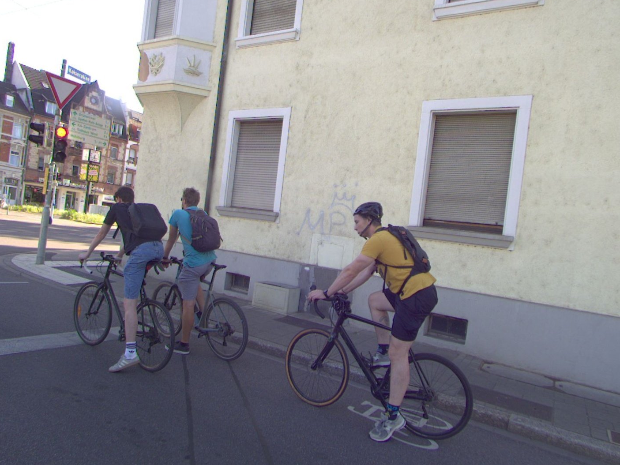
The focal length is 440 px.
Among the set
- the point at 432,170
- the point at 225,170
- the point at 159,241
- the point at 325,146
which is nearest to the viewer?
the point at 159,241

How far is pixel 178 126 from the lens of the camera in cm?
963

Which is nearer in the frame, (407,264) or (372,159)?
(407,264)

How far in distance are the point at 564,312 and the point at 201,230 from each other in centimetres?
472

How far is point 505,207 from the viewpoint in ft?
20.8

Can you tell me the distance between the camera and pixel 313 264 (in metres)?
7.71

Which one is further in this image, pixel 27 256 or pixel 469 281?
pixel 27 256

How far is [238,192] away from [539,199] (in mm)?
5428

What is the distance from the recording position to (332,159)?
7.65m

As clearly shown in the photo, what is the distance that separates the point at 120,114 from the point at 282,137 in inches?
2685

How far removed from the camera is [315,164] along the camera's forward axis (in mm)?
7788

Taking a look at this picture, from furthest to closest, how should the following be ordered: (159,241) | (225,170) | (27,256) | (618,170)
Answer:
1. (27,256)
2. (225,170)
3. (618,170)
4. (159,241)

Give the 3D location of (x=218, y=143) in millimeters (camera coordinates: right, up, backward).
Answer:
(-1902, 1783, -8997)

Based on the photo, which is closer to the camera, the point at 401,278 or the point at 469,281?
the point at 401,278

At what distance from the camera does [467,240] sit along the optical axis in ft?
20.8

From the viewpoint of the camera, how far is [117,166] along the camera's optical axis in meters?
65.1

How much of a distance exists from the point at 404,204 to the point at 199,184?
178 inches

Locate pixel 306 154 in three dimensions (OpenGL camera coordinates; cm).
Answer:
(-6, 137, -791)

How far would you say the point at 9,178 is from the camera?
52.7m

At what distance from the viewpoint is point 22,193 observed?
54.1 metres

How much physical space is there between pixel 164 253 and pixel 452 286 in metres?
4.11

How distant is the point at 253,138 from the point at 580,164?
18.5ft

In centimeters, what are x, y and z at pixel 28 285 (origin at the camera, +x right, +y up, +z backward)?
(-507, -91, -778)
